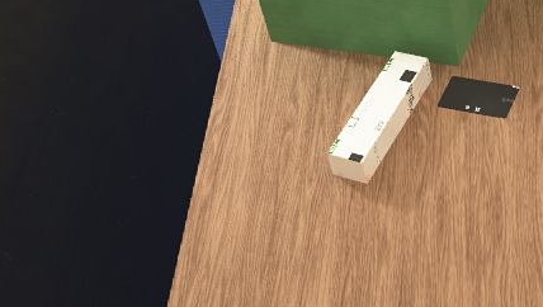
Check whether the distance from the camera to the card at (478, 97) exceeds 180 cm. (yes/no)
No
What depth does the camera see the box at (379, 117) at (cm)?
123
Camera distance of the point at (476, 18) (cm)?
134
